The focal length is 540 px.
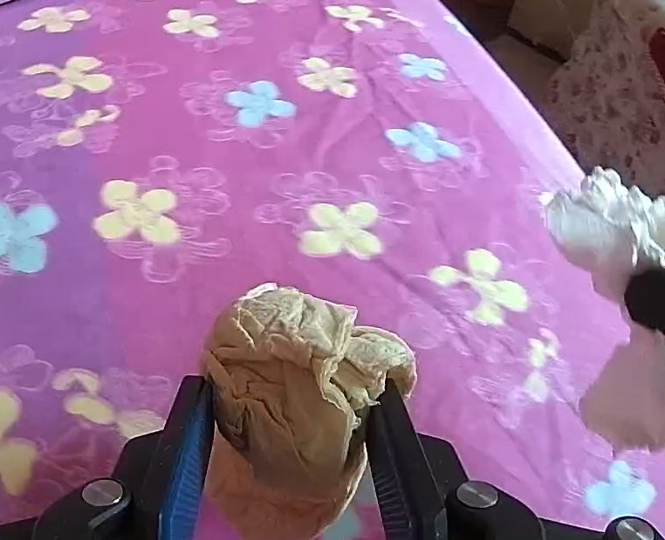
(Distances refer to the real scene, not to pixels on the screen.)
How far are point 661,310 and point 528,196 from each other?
16.7 cm

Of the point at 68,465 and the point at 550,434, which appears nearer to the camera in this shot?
the point at 68,465

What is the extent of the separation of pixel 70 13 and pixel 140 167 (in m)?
0.160

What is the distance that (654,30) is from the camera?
698 mm

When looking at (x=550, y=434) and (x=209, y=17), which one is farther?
(x=209, y=17)

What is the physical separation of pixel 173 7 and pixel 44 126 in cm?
15.0

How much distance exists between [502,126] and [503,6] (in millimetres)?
1314

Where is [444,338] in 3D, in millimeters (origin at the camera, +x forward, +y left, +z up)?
(220, -47, -28)

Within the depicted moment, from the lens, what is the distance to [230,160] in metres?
0.247

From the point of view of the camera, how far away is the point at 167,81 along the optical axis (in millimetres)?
271

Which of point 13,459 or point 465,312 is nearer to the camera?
point 13,459

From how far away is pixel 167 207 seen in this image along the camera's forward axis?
0.718ft

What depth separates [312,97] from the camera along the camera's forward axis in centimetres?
29.7

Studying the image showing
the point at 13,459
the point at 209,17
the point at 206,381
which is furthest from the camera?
the point at 209,17

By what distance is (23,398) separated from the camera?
15.3 centimetres

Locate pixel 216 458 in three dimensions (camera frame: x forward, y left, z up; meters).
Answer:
(0.116, 0.026, -0.043)

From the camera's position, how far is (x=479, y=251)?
259 millimetres

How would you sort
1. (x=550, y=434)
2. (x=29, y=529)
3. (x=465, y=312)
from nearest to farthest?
1. (x=29, y=529)
2. (x=550, y=434)
3. (x=465, y=312)

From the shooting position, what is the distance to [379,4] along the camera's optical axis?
1.347 feet

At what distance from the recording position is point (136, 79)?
10.43 inches

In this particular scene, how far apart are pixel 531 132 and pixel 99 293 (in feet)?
0.982

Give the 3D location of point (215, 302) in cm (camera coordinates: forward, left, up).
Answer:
(19.8, 4.4, -1.2)

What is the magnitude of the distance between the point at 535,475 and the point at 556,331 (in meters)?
0.077
